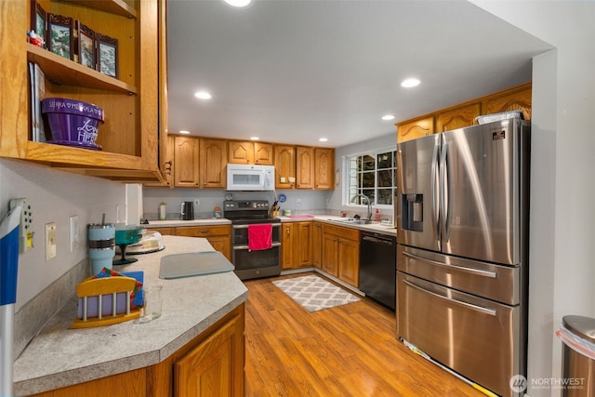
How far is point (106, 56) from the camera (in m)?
0.901
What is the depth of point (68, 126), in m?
0.745
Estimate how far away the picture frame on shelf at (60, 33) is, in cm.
79.3
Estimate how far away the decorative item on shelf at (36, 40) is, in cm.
69.5
